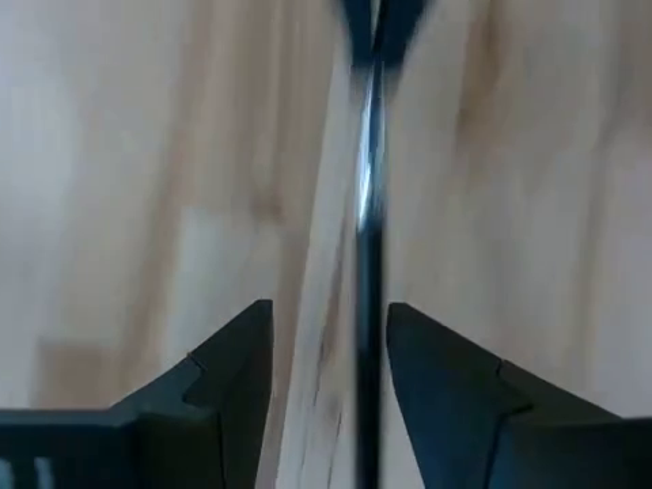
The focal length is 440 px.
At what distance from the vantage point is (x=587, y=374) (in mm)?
141

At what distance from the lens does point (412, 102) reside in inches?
5.71

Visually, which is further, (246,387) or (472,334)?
(472,334)

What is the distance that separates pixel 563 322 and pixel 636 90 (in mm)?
78

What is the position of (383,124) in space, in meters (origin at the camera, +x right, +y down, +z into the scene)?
(0.018, -0.039, 0.145)

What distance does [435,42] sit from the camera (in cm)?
14.6

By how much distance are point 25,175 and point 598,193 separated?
18.8 centimetres

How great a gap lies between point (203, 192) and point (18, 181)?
0.064 metres

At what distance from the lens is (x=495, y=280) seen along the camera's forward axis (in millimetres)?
142

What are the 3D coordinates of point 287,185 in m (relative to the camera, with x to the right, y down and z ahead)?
(-0.013, -0.019, 0.143)

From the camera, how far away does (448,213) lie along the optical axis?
14.3 cm

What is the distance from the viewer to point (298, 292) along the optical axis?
0.141 m

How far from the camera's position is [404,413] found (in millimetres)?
94

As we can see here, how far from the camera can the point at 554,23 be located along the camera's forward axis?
0.481 feet

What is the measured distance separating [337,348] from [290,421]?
28 mm

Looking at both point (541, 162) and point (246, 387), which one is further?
point (541, 162)

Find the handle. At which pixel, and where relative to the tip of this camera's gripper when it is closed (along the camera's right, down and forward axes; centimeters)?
(372, 204), offset (1.2, -3.3, 3.3)

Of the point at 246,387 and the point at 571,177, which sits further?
the point at 571,177
